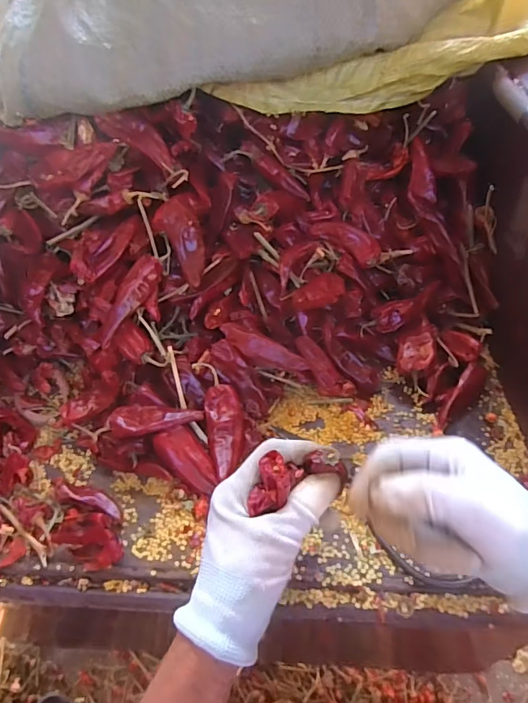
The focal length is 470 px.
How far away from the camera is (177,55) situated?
404mm

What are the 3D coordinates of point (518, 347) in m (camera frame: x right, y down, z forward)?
(0.243, -0.003, 0.448)

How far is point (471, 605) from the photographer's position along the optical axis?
33.5cm

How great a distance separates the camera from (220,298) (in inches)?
18.72

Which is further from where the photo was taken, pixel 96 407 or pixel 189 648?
pixel 96 407

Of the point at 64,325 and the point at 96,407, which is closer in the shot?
the point at 96,407

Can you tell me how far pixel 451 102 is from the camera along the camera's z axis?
50.5cm

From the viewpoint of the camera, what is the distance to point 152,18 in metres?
0.401

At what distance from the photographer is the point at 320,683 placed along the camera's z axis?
634mm

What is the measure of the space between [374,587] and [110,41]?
1.615 ft

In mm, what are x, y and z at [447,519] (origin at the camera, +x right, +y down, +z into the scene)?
(102, 93, 260)

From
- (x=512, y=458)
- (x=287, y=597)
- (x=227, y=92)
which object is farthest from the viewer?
(x=227, y=92)

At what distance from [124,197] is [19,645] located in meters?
0.673

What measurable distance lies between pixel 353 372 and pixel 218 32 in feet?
1.069

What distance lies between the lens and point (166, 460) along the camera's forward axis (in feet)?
1.340

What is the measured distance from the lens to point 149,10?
0.402 m

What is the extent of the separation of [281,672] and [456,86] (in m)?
0.761

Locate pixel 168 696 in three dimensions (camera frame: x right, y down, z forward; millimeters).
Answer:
(-52, 189, 256)

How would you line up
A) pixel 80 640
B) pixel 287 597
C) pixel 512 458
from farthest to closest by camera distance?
pixel 80 640, pixel 512 458, pixel 287 597

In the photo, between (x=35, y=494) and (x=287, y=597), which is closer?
(x=287, y=597)

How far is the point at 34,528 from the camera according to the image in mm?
386

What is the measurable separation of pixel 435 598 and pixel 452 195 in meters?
0.404

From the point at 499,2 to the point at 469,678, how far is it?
2.762 feet
